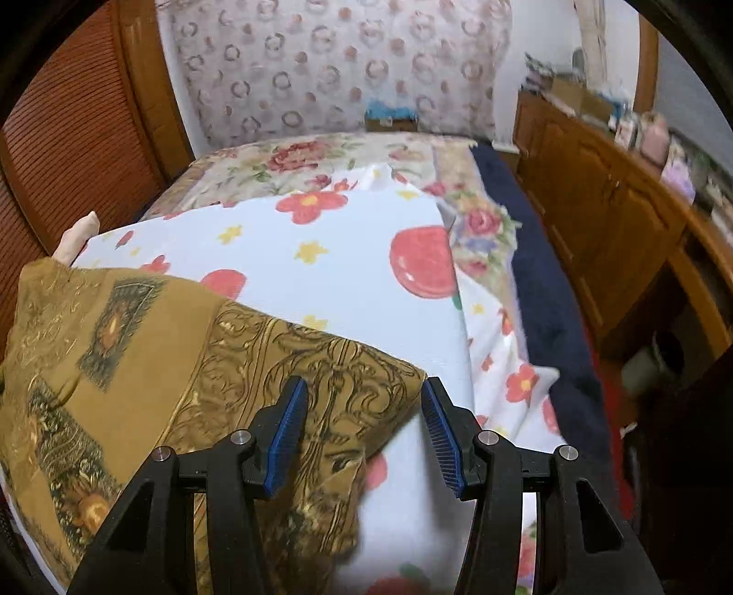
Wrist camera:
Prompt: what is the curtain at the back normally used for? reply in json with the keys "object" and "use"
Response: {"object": "curtain", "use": "covering a window for privacy and to block light"}

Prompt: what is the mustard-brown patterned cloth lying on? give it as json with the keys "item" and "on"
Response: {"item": "mustard-brown patterned cloth", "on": "white sheet with red and yellow prints"}

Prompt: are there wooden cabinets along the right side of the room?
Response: yes, there are wooden cabinets along the right side.

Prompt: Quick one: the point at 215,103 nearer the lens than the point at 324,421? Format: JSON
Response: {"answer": false}

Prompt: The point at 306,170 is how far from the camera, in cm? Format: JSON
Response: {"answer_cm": 89.4}

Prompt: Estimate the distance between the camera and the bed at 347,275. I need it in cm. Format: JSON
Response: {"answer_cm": 16.6}

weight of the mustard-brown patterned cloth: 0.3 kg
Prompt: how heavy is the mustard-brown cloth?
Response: 0.3 kg

